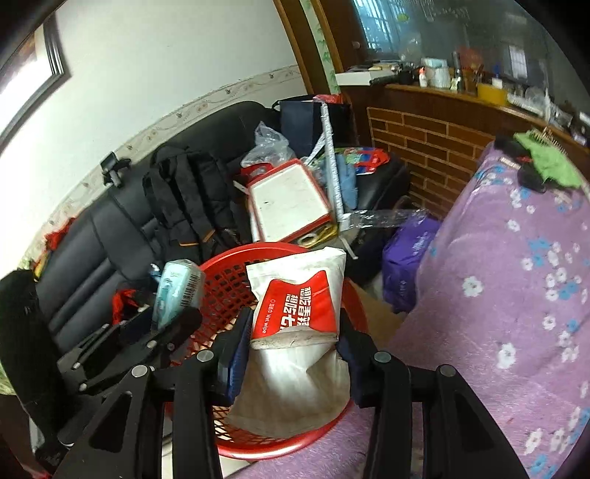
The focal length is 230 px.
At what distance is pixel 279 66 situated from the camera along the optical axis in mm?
1029

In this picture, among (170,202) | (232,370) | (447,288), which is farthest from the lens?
(170,202)

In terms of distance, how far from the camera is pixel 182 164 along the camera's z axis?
1.895ft

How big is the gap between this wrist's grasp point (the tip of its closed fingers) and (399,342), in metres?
0.107

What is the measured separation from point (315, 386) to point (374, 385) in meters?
0.031

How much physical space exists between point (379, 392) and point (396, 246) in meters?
0.850

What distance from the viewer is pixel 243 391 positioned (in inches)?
3.41

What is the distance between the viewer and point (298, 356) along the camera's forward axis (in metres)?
0.090

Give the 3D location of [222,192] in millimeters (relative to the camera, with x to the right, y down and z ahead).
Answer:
(-211, -191, 655)

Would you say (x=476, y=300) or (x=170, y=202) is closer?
(x=476, y=300)

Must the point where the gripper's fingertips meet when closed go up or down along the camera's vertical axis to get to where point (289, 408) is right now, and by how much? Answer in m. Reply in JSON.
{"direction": "down", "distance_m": 0.033}

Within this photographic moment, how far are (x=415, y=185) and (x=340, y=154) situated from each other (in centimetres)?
35.4

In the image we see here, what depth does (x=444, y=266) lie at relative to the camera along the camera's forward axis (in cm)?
20.1

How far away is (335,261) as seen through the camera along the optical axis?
0.447ft

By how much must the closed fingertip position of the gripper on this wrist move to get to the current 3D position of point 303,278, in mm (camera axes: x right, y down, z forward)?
(6, -22, 2)

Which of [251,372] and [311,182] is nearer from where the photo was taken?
[251,372]

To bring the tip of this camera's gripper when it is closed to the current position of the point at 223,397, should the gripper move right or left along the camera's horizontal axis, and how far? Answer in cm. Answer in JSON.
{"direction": "left", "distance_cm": 2.5}

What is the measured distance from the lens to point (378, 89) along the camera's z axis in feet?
2.214

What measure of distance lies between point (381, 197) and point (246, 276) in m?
0.667

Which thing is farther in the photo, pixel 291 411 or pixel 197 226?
pixel 197 226

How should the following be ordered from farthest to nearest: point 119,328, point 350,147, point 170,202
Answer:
1. point 350,147
2. point 170,202
3. point 119,328

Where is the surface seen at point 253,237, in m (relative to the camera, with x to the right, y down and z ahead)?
(-0.115, -0.051, 0.683)

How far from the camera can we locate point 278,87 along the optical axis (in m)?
1.105

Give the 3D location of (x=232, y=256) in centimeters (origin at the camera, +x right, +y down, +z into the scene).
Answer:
(-6.4, 0.2, 23.9)

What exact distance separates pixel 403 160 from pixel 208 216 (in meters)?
0.801

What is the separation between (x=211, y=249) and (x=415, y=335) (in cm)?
62.1

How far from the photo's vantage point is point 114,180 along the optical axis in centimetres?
70.5
